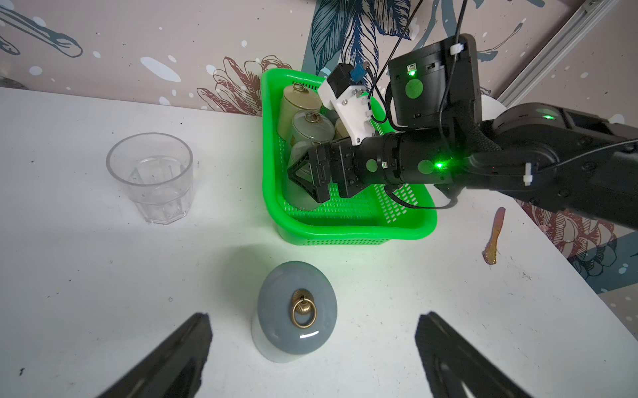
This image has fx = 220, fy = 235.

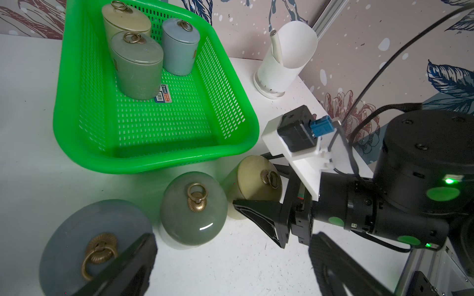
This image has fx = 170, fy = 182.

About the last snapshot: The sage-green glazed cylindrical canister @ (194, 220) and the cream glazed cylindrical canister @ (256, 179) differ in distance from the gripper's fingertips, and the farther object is the cream glazed cylindrical canister.
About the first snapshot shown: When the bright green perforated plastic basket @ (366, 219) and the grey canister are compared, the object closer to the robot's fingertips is the grey canister.
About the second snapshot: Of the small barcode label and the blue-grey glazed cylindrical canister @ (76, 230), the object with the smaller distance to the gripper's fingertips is the blue-grey glazed cylindrical canister.
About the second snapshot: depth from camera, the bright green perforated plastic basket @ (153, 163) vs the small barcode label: closer
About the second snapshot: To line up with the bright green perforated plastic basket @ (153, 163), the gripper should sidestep left.
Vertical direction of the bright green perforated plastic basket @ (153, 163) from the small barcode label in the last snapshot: down
